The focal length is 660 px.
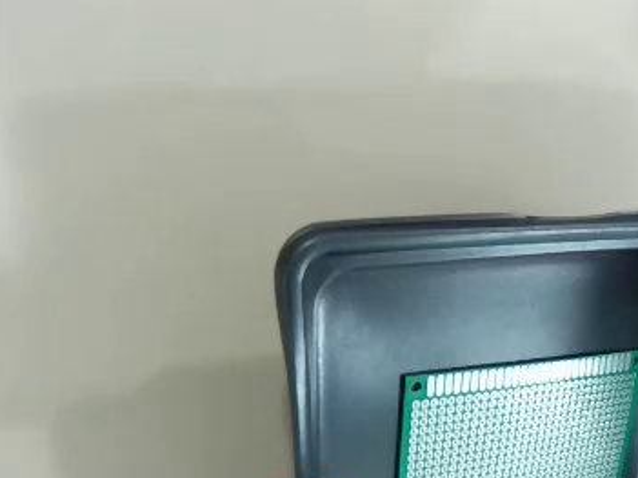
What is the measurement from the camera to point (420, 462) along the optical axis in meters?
0.151

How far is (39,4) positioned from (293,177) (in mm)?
88

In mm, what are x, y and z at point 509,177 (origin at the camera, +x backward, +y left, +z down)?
(-207, -62, -21)

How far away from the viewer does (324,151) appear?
189 millimetres

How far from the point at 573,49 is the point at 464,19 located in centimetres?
4.3

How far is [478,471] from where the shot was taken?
15.4cm

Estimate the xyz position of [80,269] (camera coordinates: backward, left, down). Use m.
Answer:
(-0.174, 0.066, 0.007)

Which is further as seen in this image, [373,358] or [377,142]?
[377,142]

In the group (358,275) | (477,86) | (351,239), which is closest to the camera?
(351,239)

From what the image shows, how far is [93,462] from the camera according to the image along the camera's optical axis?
181 mm

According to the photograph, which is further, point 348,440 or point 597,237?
point 348,440

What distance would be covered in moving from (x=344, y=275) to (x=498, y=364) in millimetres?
45

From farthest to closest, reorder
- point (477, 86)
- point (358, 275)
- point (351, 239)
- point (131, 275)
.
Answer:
point (477, 86)
point (131, 275)
point (358, 275)
point (351, 239)

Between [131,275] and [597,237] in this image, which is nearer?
[597,237]

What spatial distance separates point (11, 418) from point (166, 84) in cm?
10.6

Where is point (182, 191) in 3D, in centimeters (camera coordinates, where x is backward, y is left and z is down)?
(-18.0, 3.8, -1.4)

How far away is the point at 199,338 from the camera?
0.609 ft

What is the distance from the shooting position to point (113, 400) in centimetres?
18.1

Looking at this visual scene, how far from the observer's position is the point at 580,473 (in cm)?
16.2

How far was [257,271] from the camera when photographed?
0.188 metres

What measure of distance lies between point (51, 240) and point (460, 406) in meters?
0.117

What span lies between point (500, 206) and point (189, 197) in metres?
0.098

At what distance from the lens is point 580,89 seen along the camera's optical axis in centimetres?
21.1
